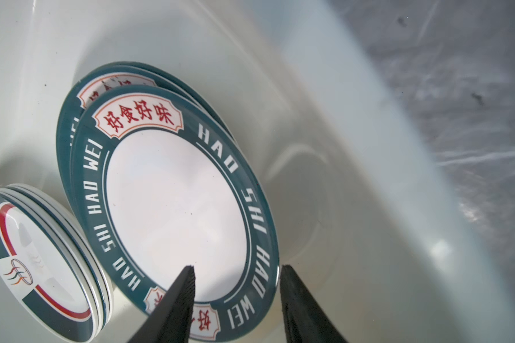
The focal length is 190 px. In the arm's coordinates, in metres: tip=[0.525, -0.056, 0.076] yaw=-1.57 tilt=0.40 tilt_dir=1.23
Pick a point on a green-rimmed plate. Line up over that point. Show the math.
Green-rimmed plate: pixel (177, 201)
Spot straight below the gripper: (250, 241)
Gap right in the image: about -0.060 m
Gap up in the image: about 0.008 m
Image right, in the arm's axes = (cos(yaw), sin(yaw)) = (cos(-1.57), sin(-1.57)) = (0.001, -1.000)
Image up, in the arm's axes = (-sin(yaw), cos(yaw)) = (1.000, 0.001)
Move = gap right * image right + gap up * image up = -0.060 * (0.001, -1.000) + 0.008 * (1.000, 0.001) = (0.008, 0.060) m
Goal = tip + move = (0.525, -0.056) + (0.008, 0.060) = (0.533, 0.004) m
Distance to move = sqrt(0.008^2 + 0.060^2) = 0.061 m
Already lined up (within 0.02 m)? 0.061 >= 0.02, so no
